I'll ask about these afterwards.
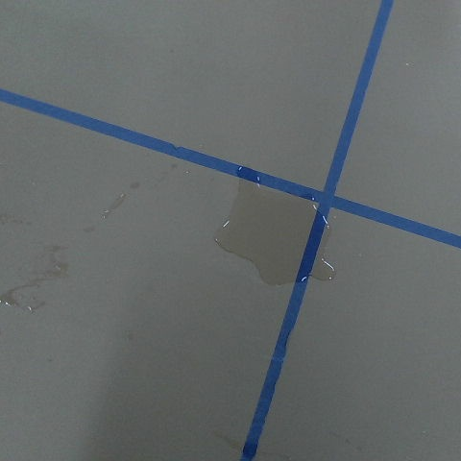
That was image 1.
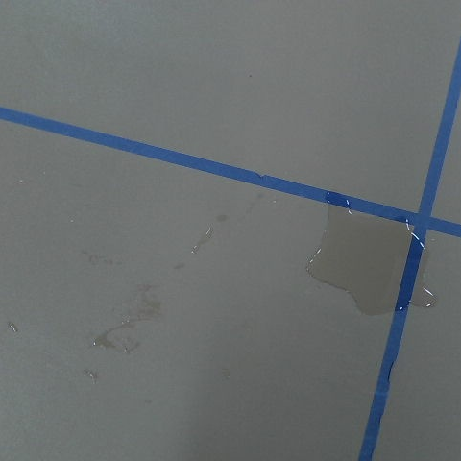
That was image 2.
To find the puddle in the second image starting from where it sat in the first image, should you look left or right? right
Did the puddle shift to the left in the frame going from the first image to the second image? no
